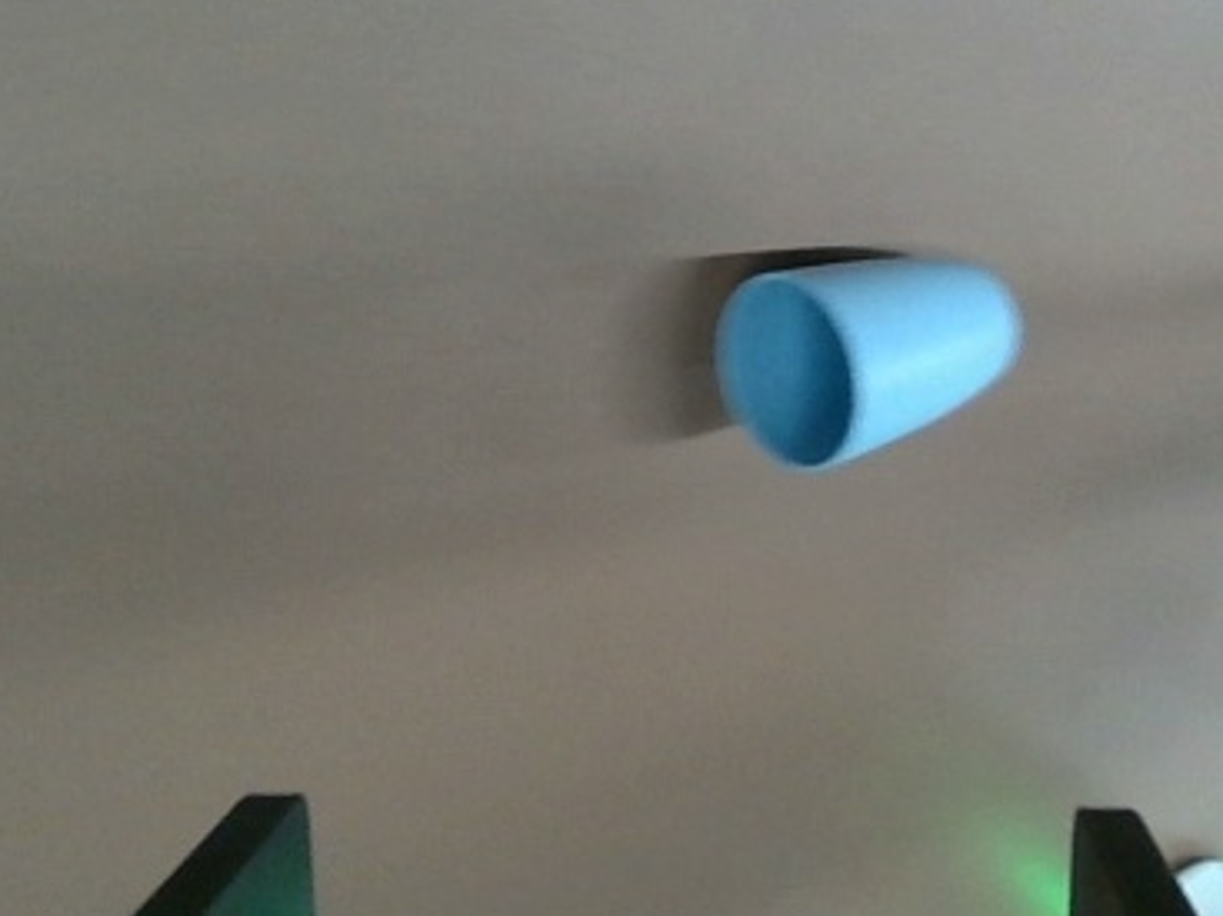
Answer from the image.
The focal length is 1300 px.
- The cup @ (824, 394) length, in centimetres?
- Approx. 12 centimeters
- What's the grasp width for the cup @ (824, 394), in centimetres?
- Approx. 7 centimeters
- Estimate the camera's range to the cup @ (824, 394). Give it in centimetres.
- Approx. 53 centimeters
